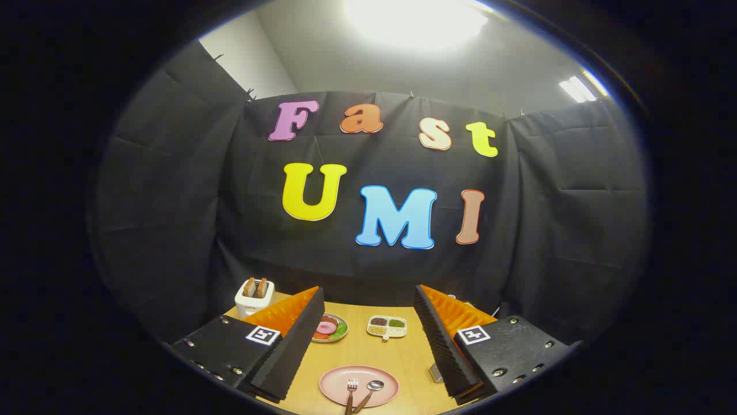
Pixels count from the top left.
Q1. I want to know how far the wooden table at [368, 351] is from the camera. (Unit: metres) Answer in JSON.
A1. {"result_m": 0.466}

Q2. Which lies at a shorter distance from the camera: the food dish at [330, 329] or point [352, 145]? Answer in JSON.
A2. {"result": "food dish at [330, 329]"}

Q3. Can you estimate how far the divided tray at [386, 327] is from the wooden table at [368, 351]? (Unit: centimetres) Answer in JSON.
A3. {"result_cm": 17.8}

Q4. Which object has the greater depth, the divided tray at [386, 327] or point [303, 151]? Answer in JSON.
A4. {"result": "point [303, 151]"}

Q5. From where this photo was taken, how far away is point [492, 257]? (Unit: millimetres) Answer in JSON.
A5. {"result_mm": 883}

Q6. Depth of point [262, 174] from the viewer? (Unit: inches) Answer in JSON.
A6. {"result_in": 32.7}

